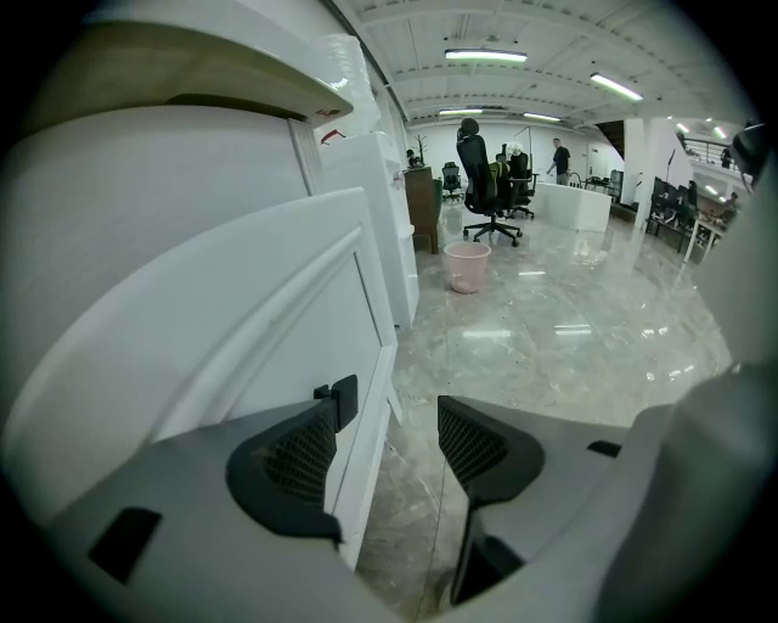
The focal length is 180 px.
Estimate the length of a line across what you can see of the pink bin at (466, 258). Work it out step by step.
Actual size ≈ 22.6 cm
Edge pixels: (446, 267), (485, 267)
Size in pixels = 485 - 446 = 39 px
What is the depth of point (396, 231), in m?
0.649
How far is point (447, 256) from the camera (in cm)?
100.6
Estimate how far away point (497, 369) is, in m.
0.652
